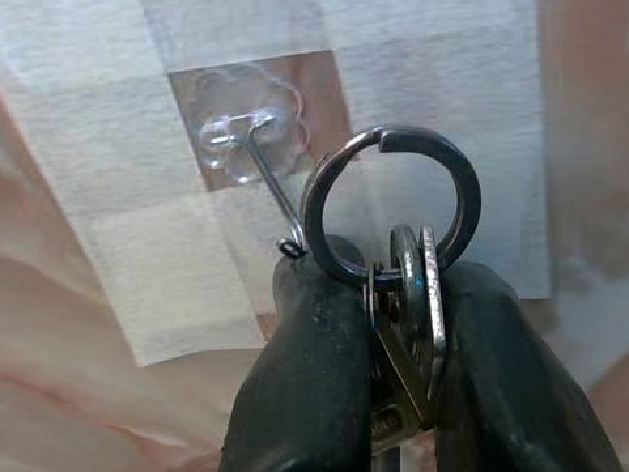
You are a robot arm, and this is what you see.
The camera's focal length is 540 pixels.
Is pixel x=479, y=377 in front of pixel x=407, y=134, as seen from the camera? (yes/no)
yes
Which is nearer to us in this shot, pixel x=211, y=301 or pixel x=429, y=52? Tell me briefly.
It's pixel x=429, y=52.
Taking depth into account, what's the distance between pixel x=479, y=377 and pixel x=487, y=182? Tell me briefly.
Around 0.043 m, point to point.
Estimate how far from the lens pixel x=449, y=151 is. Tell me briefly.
About 0.086 m from the camera.
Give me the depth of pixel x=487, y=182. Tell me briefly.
Approximately 0.095 m.
